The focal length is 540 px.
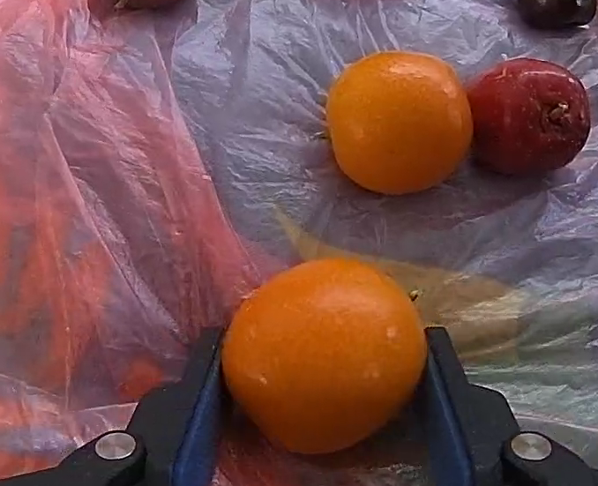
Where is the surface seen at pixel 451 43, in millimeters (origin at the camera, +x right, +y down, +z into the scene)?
(48, -62, 158)

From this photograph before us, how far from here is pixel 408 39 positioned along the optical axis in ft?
0.518

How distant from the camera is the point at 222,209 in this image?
12.7 centimetres

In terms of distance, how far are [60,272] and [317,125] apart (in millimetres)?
75

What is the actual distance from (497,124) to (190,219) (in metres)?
0.080

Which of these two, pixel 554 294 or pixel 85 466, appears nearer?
pixel 85 466

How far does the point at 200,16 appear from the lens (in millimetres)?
156

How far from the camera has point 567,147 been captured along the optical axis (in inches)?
5.03

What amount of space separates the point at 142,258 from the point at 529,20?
0.490 feet

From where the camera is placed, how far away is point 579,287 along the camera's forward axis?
12.5 centimetres

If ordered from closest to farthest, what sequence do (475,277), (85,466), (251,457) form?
(85,466), (251,457), (475,277)

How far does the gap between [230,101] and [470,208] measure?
0.228 feet

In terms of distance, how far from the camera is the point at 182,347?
0.112m

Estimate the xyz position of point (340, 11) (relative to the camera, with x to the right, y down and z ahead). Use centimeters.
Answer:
(1.3, -7.4, 16.2)

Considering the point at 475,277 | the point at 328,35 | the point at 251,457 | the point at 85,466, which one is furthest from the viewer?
the point at 328,35

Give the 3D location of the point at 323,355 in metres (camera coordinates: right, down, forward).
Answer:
(0.004, 0.020, 0.096)

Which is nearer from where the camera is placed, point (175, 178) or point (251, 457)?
point (251, 457)

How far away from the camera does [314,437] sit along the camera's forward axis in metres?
0.099

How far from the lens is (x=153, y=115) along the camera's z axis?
0.134 m

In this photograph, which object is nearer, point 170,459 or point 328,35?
point 170,459

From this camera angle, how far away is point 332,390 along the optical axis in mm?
96

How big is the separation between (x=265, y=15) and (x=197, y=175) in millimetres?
63

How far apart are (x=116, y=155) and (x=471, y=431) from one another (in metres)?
0.100
